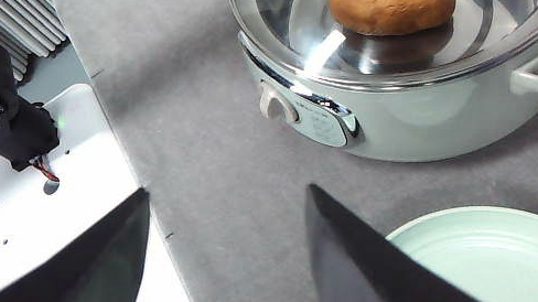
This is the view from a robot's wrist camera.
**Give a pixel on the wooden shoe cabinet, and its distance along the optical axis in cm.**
I don't see the wooden shoe cabinet anywhere in the frame.

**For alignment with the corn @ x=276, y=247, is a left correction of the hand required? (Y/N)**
I can't find the corn in this picture.

